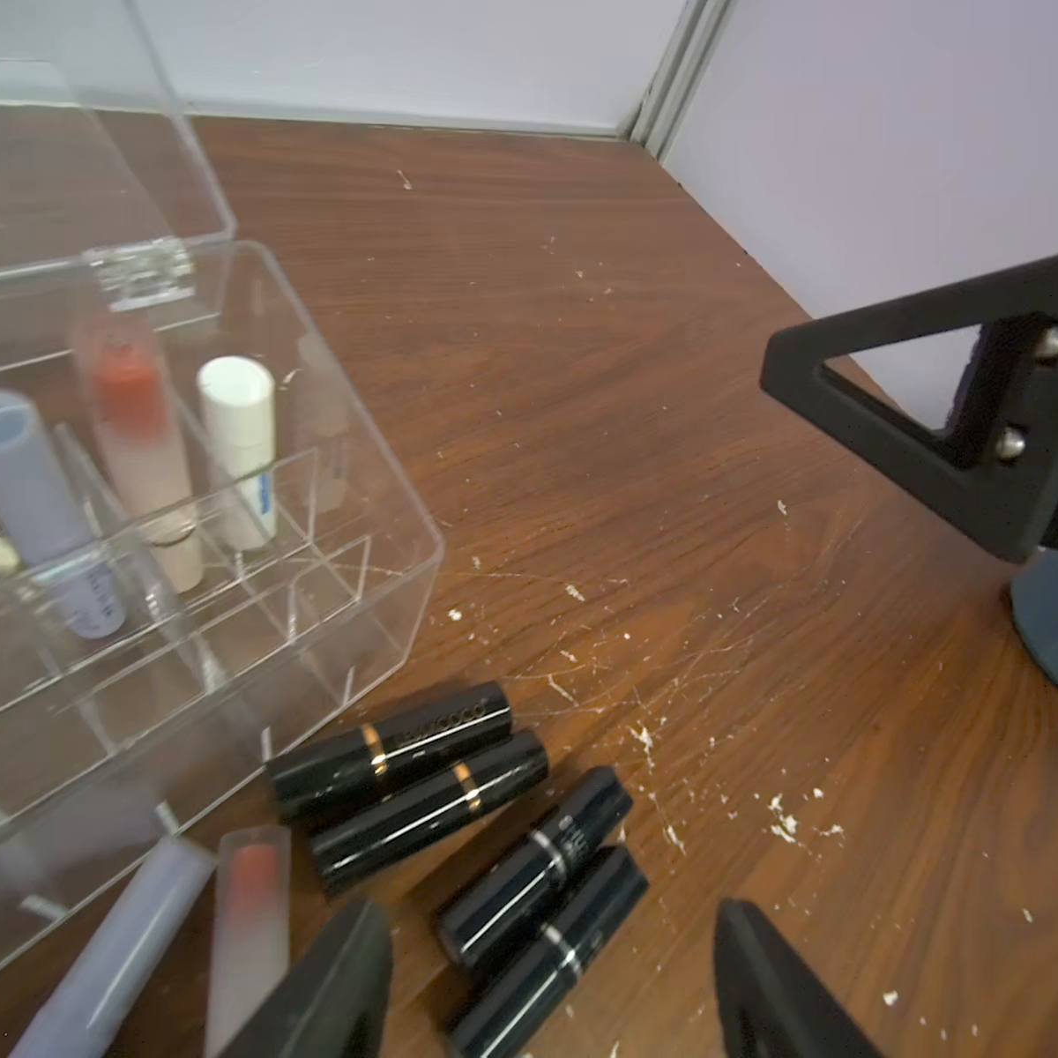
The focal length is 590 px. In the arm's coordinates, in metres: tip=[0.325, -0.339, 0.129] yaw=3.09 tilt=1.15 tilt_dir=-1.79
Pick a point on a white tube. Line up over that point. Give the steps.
White tube: at (82, 1016)
Where the gripper would land: (413, 980)
Offset right in the image: about -0.079 m
Offset up in the image: about -0.010 m
Image right, in the arm's axes = (cos(yaw), sin(yaw)) = (cos(3.09), sin(3.09)) = (-0.999, 0.052)
Image up, in the arm's axes = (-sin(yaw), cos(yaw)) = (-0.052, -0.999)
Move = offset right * image right + offset up * image up = -0.079 * (-0.999, 0.052) + (-0.010) * (-0.052, -0.999) = (0.079, 0.006) m
Target = tip + move = (0.325, -0.339) + (0.079, 0.006) = (0.404, -0.333) m
Length of the move = sqrt(0.079^2 + 0.006^2) = 0.079 m
Already lined up (within 0.02 m)? 0.079 >= 0.02, so no
